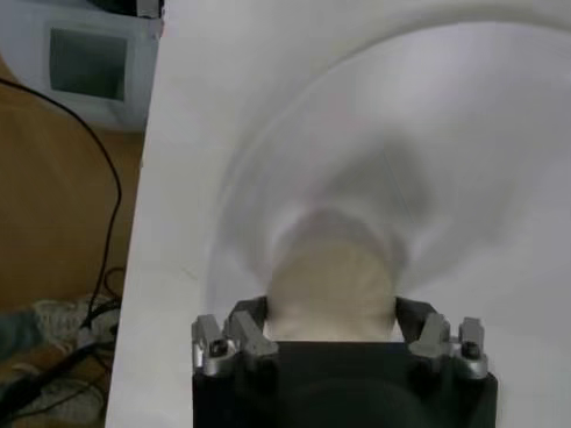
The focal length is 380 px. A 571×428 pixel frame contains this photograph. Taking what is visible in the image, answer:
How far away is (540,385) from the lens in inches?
9.07

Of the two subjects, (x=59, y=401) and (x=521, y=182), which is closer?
(x=521, y=182)

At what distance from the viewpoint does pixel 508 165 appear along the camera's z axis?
0.22 meters

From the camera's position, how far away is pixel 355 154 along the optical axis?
0.23 metres

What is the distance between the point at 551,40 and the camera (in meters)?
0.20

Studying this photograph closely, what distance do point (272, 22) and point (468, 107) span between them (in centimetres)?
13.4

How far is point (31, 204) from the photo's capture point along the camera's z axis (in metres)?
1.09

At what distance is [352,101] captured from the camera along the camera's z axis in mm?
223

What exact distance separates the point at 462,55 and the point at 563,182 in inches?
3.90

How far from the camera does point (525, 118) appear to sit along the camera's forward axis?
215 mm

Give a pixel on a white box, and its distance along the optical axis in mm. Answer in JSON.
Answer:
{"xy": [83, 52], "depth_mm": 794}

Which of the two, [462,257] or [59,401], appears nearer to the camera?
[462,257]

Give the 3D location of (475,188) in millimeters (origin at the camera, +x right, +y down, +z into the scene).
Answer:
(118, -16, 228)

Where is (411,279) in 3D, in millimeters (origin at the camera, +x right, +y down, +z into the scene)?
(81, 42, 238)

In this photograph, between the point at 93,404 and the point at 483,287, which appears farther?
the point at 93,404

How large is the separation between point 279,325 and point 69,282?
3.470ft

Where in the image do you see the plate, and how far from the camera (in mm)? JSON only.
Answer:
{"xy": [495, 208], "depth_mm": 227}

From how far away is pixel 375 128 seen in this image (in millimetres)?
230

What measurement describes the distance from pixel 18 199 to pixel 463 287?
121.0cm
